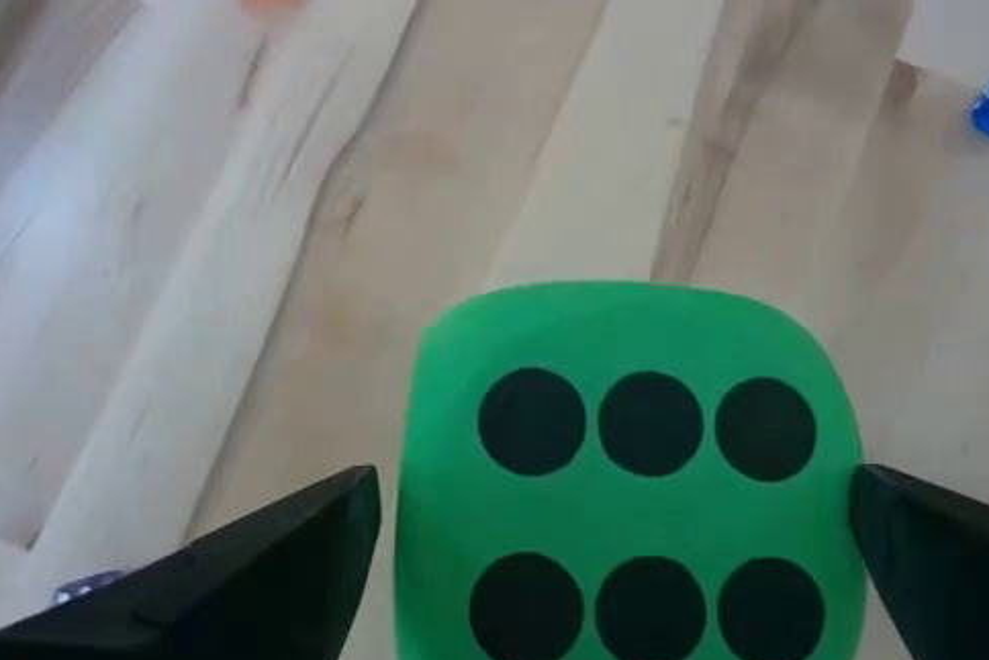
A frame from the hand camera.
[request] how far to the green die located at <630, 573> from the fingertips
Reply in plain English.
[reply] The green die located at <630, 573> sits 14 millimetres from the gripper's fingertips.
